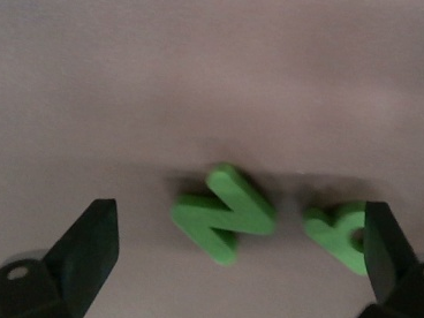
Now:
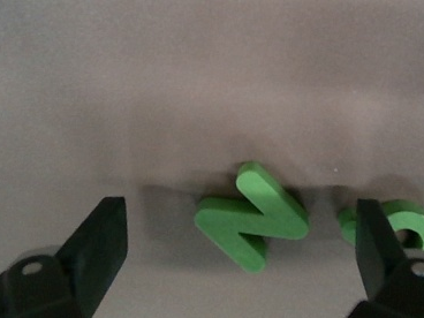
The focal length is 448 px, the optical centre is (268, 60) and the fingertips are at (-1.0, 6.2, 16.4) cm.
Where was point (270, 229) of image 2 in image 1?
[239, 225]
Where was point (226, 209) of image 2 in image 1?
[199, 205]
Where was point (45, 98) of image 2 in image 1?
[40, 89]
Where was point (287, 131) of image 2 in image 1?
[264, 131]
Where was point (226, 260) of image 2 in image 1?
[198, 251]
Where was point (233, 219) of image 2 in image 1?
[205, 215]
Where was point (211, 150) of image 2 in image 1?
[188, 147]
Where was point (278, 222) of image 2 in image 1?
[246, 219]
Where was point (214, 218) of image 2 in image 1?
[187, 213]
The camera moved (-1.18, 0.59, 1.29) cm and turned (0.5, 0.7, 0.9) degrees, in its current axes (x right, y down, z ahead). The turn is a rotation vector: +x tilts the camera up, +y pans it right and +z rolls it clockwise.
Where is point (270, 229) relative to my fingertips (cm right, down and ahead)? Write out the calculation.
Same point in image 1: (239, 225)
Lens distortion: small
Without the rotation = (239, 225) rotated by (-0.5, -0.7, -0.9) degrees = (236, 230)
Shift in x = 236 - 270 = -34 px
Pixels from centre = 236 - 268 = -32 px
Depth = (focal length * move right - pixels from centre * move ahead) / shift = (448 * (-1.18) - (-32) * 1.29) / (-34) = (-528.64 - (-41.28)) / (-34) = -487.36 / (-34) = 14.3 cm
Right of the camera = (x - centre x) * depth / focal length = (270 - 268) * 14.3 / 448 = 0.1 cm
Down from the camera = (y - centre y) * depth / focal length = (229 - 60) * 14.3 / 448 = 5.4 cm
Offset = (right, down, depth) - fingertips = (0.1, 5.4, 14.3) - (-1.0, 6.2, 16.4) = (1.1, -0.8, -2.1) cm
Between the fingers? yes
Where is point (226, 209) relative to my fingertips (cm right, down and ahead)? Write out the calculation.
Same point in image 1: (199, 205)
Lens distortion: small
Without the rotation = (199, 205) rotated by (-0.5, -0.7, -0.9) degrees = (196, 211)
Shift in x = 196 - 226 = -30 px
Pixels from centre = 196 - 268 = -72 px
Depth = (focal length * move right - pixels from centre * move ahead) / shift = (448 * (-1.18) - (-72) * 1.29) / (-30) = (-528.64 - (-92.88)) / (-30) = -435.76 / (-30) = 14.5 cm
Right of the camera = (x - centre x) * depth / focal length = (226 - 268) * 14.5 / 448 = -1.4 cm
Down from the camera = (y - centre y) * depth / focal length = (209 - 60) * 14.5 / 448 = 4.8 cm
Offset = (right, down, depth) - fingertips = (-1.4, 4.8, 14.5) - (-1.0, 6.2, 16.4) = (-0.4, -1.4, -1.9) cm
Between the fingers? maybe
